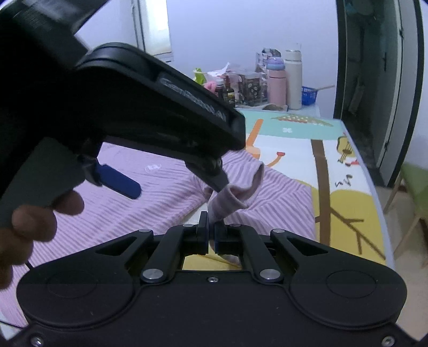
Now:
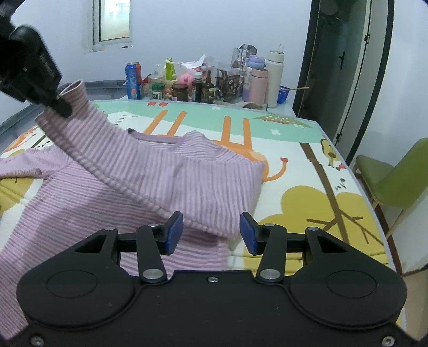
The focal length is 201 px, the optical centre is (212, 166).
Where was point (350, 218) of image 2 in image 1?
[342, 219]
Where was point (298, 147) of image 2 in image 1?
[307, 143]
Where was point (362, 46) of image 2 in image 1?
[399, 43]
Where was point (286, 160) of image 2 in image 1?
[283, 154]
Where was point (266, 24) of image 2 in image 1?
[296, 29]
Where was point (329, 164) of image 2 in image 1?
[339, 160]
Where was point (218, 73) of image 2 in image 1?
[238, 78]
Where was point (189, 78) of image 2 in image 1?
[213, 84]
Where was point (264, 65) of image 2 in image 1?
[283, 66]
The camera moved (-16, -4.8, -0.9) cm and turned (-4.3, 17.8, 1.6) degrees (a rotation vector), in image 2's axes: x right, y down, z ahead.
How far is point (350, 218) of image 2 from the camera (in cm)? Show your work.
Match in image 1: (342, 219)
Lens distortion: too large to triangulate
Depth ~ 32.1 cm
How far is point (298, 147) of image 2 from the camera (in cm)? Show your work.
Match in image 1: (307, 143)
Lens distortion: too large to triangulate
Depth ~ 54.0 cm
